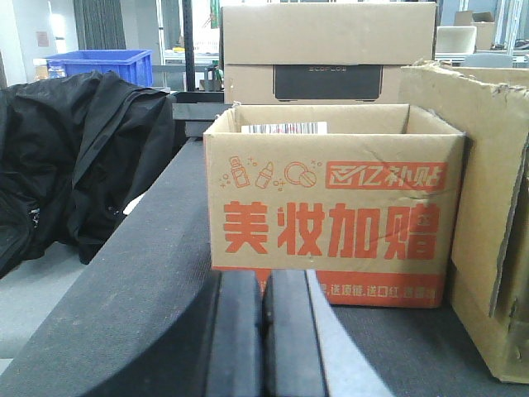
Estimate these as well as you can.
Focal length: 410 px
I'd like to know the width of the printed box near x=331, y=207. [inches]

7.7 in

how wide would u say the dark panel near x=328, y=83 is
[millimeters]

About 69 mm, judging by the image.

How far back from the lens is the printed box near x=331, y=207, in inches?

It's about 12.9 in away.

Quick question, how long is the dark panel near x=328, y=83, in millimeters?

Around 229 mm, longest side.

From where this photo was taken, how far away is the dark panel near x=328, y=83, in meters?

The dark panel near x=328, y=83 sits about 0.870 m away.

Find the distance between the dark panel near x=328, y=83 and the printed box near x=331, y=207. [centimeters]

I'd say 59.6 cm.

